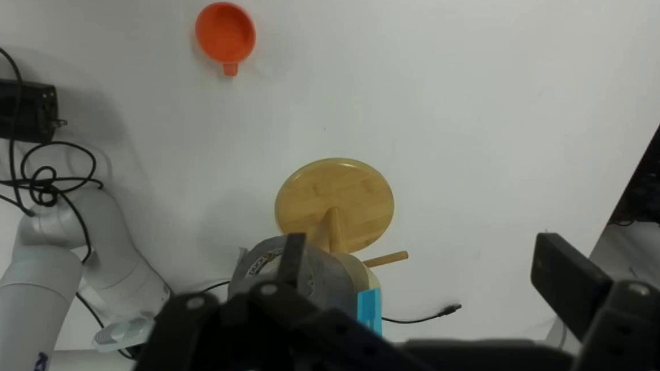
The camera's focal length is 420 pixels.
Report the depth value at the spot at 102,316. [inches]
About 28.0 inches.
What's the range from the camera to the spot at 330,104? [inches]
About 20.0 inches.
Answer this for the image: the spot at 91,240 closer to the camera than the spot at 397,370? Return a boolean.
False
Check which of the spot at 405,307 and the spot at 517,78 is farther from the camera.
The spot at 405,307.
